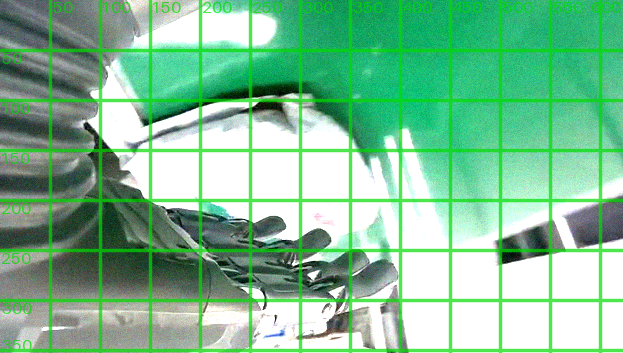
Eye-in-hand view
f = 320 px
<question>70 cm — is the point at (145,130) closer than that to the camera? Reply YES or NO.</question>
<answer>YES</answer>
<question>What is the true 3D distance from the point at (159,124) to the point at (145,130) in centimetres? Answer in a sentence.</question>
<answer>I'd say 1.6 cm.</answer>
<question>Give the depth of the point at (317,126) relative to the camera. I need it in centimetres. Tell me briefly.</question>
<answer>Close to 25.0 cm.</answer>
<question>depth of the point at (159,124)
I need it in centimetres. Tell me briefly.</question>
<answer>27.8 cm or so.</answer>
